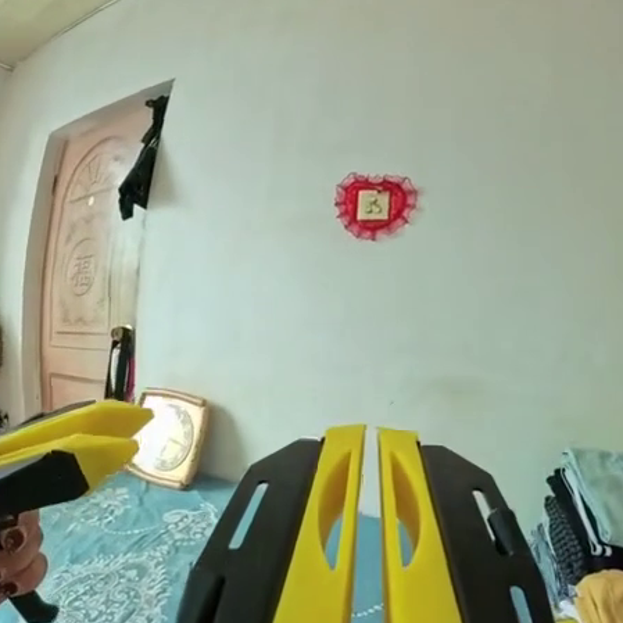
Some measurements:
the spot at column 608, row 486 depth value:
36.2 inches.
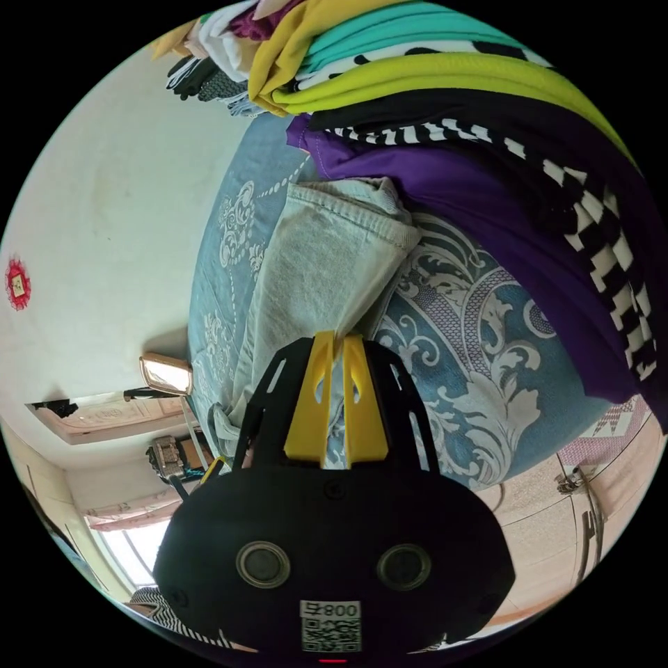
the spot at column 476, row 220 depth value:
4.2 inches.
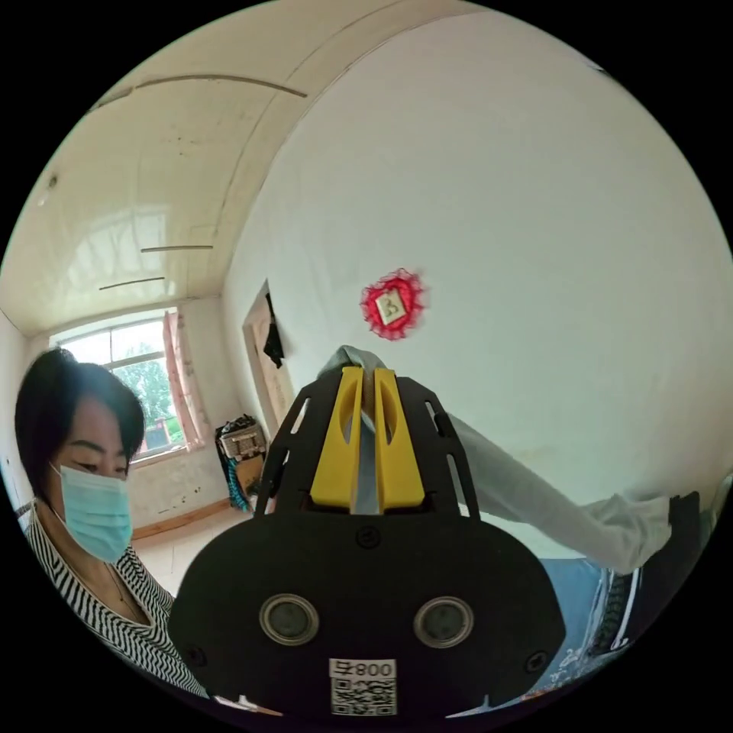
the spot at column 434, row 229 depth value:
27.1 inches.
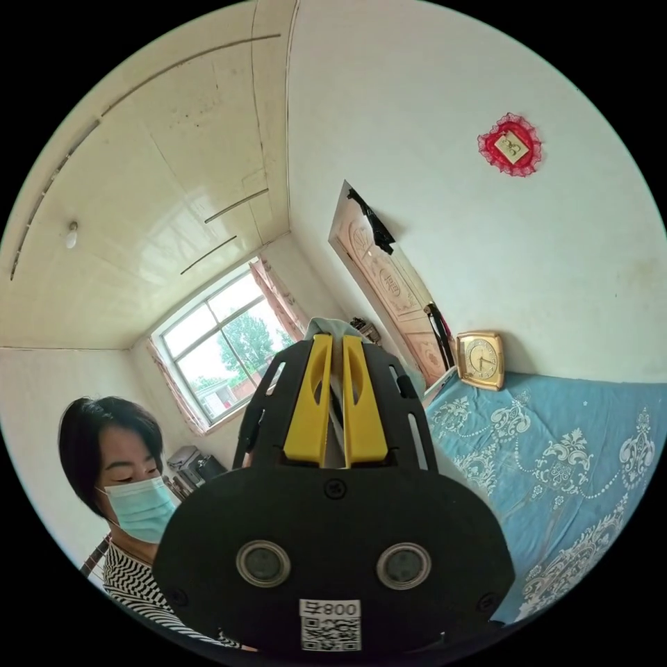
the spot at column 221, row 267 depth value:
145.1 inches.
